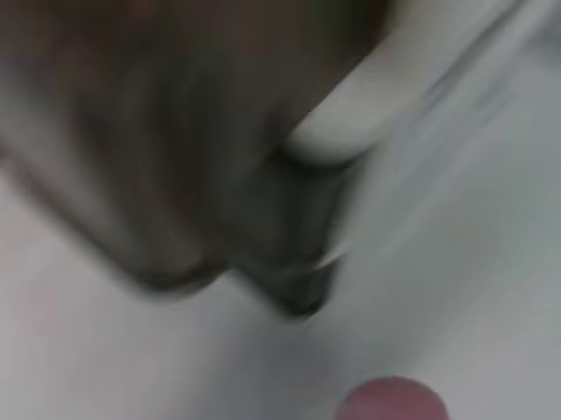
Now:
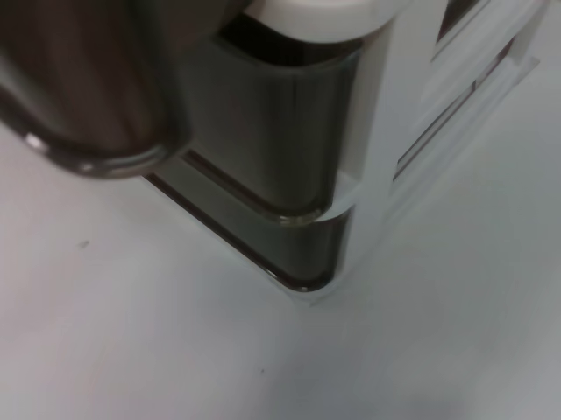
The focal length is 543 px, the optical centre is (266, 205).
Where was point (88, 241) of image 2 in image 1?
[102, 291]
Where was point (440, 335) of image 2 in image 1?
[394, 357]
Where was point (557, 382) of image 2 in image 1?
[486, 391]
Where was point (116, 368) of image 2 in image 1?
[131, 398]
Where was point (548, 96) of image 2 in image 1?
[474, 156]
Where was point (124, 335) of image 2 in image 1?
[136, 369]
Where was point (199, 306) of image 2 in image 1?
[198, 342]
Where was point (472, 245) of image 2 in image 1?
[417, 281]
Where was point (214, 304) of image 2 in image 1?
[210, 339]
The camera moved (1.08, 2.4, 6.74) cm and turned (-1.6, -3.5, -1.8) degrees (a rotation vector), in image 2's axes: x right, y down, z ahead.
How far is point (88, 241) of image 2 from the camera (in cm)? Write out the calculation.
Match in image 1: (102, 291)
Lens distortion: small
Corrected for the turn = (102, 291) rotated by (1.6, 3.5, 1.8) degrees = (136, 270)
Disparity in x = 136 - 88 = 48 px
Pixels from centre = 136 - 266 = -130 px
Depth = (focal length × move right - pixels from centre × move ahead) / disparity = (543 × 1.08 - (-130) × 6.74) / 48 = (586.44 - (-876.2)) / 48 = 1462.64 / 48 = 30.5 cm
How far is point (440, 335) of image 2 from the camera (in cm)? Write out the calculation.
Match in image 1: (394, 357)
Lens distortion: small
Corrected for the turn = (394, 357) rotated by (1.6, 3.5, 1.8) degrees = (424, 348)
Disparity in x = 424 - 440 = -16 px
Pixels from centre = 424 - 266 = 158 px
Depth = (focal length × move right - pixels from centre × move ahead) / disparity = (543 × 1.08 - 158 × 6.74) / (-16) = (586.44 - 1064.92) / (-16) = -478.48 / (-16) = 29.9 cm
